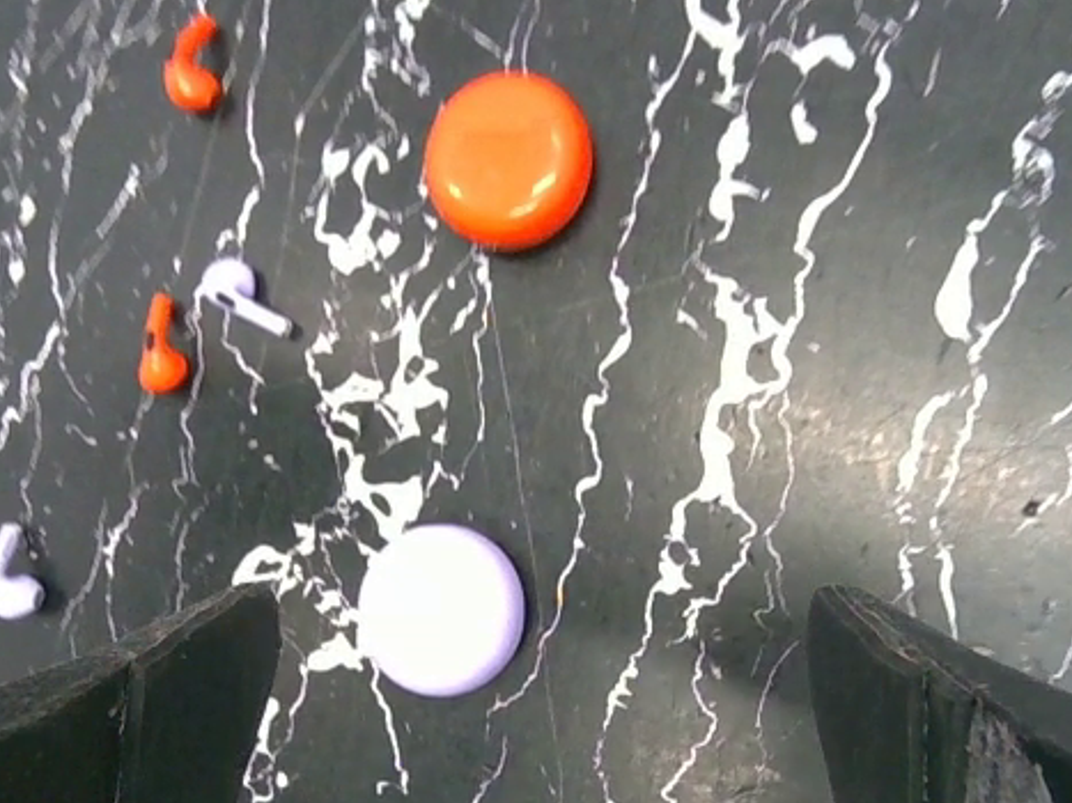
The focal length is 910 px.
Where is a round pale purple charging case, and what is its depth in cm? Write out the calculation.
Position in the image: (441, 604)
Edge pixels: (441, 526), (441, 696)
Size in the image = 696 - 526 = 170 px
True size ≈ 4.8 cm
Depth = focal length * true size / size in the image = 910 * 4.8 / 170 = 25.7 cm
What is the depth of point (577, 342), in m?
0.266
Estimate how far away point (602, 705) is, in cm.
26.1
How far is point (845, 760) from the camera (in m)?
0.129
